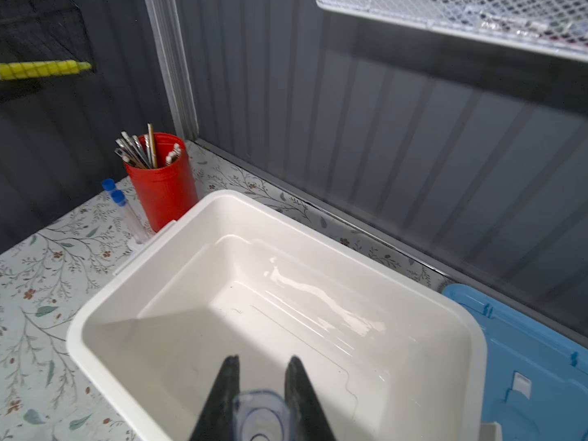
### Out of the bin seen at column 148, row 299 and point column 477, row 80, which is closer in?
The bin seen at column 148, row 299.

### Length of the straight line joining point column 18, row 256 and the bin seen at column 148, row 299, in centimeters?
37.2 cm.

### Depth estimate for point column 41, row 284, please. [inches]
16.9 in.

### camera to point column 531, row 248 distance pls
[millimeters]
457 mm.

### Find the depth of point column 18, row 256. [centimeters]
45.5 cm.

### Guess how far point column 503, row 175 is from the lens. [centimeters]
41.9 cm.

